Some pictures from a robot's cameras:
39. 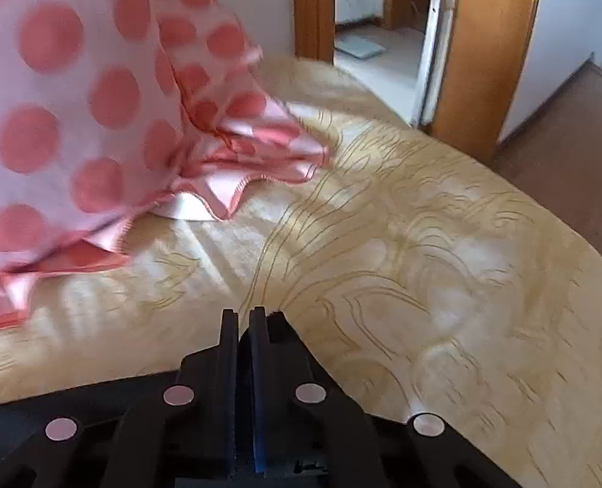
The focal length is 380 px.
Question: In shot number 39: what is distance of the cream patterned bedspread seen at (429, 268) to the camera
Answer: About 6.5 inches

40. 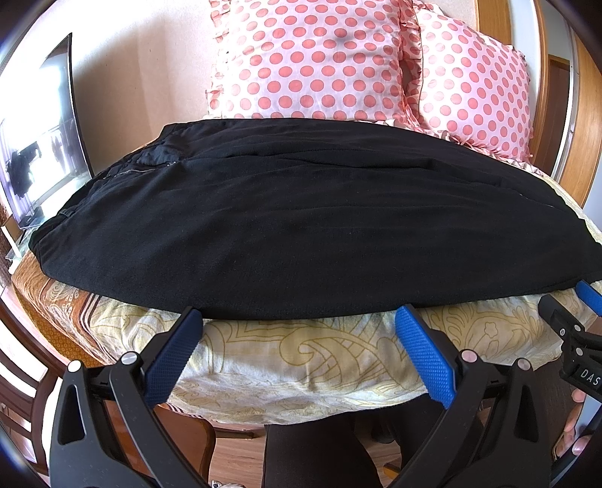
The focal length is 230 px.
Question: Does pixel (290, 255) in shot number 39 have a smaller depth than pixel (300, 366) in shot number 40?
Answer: No

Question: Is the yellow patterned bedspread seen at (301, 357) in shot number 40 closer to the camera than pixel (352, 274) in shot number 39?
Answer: Yes

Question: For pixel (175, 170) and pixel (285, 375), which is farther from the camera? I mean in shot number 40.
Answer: Pixel (175, 170)

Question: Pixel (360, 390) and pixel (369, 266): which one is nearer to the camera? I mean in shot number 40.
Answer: Pixel (360, 390)

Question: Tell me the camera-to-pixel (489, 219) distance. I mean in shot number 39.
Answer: About 7.1 inches

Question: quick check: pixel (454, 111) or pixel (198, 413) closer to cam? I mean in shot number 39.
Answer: Pixel (198, 413)

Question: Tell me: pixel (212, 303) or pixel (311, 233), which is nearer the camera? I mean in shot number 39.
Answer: Pixel (212, 303)

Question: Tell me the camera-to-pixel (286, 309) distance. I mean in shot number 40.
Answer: About 4.5 inches

